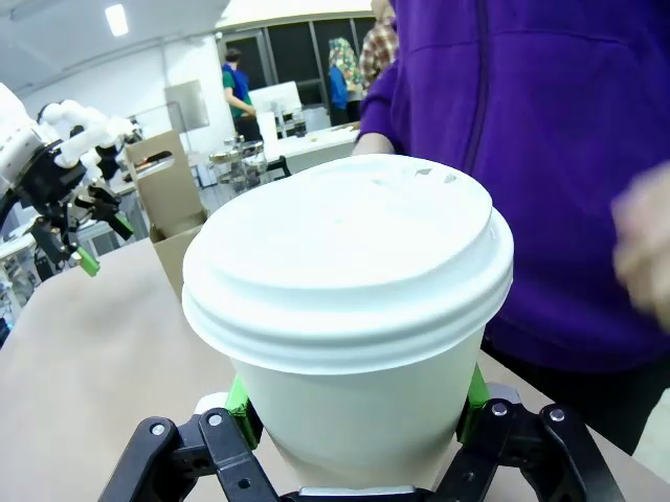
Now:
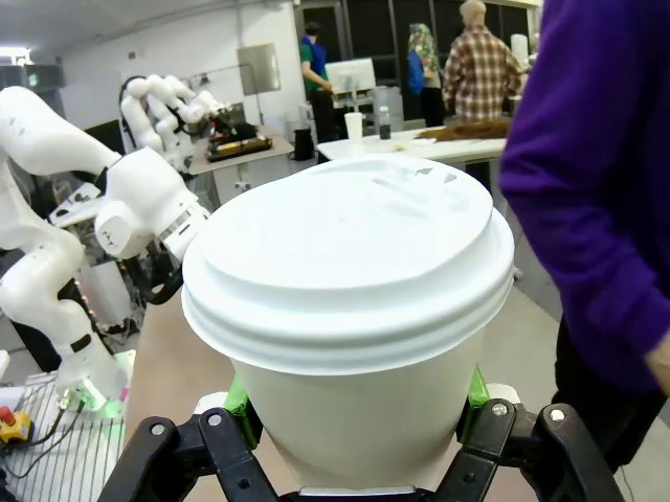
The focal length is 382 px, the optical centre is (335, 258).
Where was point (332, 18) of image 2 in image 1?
[254, 47]
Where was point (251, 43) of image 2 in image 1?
[177, 81]
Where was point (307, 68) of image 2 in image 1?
[229, 95]
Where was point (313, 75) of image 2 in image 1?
[236, 101]
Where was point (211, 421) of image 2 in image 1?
on the gripper
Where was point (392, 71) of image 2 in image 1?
[318, 96]
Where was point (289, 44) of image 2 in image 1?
[215, 79]
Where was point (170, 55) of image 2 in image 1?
[98, 100]
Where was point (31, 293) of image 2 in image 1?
out of view
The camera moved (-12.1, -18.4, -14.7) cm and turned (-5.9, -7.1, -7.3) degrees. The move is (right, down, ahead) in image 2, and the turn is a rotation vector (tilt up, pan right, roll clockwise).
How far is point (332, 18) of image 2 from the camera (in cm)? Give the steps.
Match in image 1: (254, 47)
Lens distortion: too large to triangulate
Depth by eye ~ 538.8 cm
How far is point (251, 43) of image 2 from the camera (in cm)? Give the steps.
Match in image 1: (177, 81)
Lens distortion: too large to triangulate
Depth by eye ~ 534.2 cm
